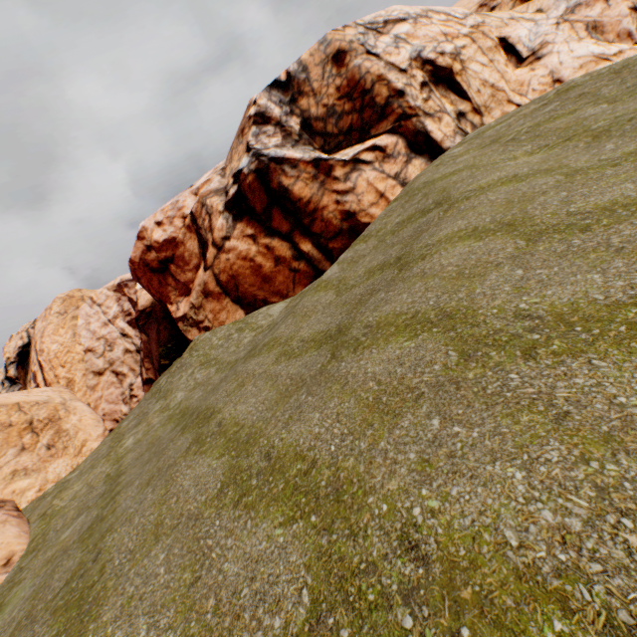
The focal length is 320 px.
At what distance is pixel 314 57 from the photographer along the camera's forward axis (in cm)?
2062

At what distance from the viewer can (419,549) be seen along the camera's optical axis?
8.16ft

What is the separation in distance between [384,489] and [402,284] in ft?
16.5

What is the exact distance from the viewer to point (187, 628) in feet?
10.4

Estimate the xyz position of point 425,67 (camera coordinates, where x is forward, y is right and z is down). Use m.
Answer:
(19.36, 6.50, -15.28)

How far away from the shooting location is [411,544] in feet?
8.39

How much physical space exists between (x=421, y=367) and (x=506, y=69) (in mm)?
26854

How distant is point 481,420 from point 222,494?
4.01 metres

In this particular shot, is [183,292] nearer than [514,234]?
No

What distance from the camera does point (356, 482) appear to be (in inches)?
137

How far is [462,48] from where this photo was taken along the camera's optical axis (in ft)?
65.6

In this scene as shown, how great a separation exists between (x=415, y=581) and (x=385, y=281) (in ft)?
22.4

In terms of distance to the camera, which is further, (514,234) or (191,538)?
(514,234)

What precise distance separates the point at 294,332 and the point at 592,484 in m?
8.78

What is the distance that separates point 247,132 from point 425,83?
1172 centimetres

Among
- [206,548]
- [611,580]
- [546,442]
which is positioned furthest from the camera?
[206,548]

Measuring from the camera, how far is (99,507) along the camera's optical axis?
10.1m

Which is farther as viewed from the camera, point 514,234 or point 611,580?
point 514,234

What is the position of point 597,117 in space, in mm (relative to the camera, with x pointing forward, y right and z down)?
(9789, 8581, -6164)

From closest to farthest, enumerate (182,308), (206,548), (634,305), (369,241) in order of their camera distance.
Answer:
1. (634,305)
2. (206,548)
3. (369,241)
4. (182,308)

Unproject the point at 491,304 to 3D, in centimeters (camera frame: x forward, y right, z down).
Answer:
(477, 259, -22)

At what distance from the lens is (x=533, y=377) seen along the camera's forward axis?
3.27 meters

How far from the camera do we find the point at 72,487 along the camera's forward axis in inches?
601
